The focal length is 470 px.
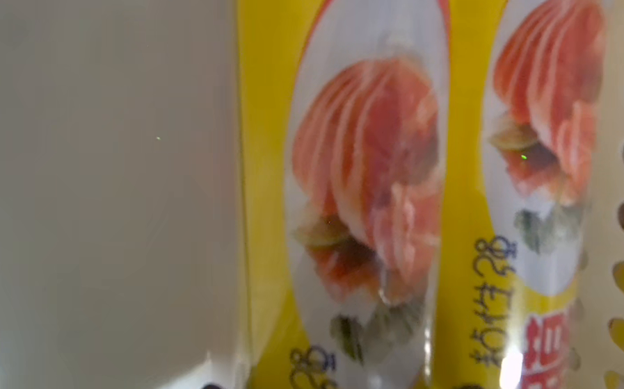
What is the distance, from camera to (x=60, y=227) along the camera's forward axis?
94 millimetres

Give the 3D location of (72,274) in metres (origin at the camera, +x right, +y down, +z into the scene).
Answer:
(-0.047, 0.014, 0.097)

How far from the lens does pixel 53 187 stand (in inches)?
3.58

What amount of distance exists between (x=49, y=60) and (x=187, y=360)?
67 millimetres

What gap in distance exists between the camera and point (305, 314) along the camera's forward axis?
70 mm

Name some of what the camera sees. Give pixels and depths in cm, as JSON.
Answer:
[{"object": "inner roll", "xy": [357, 135], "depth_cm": 6.2}]

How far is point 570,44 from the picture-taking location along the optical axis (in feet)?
0.226

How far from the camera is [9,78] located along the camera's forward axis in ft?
0.270

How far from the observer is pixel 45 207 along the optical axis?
9.1cm

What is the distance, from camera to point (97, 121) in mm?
90

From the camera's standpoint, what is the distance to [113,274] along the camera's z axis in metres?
0.100

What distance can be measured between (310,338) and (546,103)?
0.050 meters

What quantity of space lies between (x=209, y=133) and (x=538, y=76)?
6.4cm

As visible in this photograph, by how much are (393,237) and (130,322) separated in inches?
2.57

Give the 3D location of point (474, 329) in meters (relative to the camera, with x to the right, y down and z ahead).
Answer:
(0.029, 0.022, 0.082)
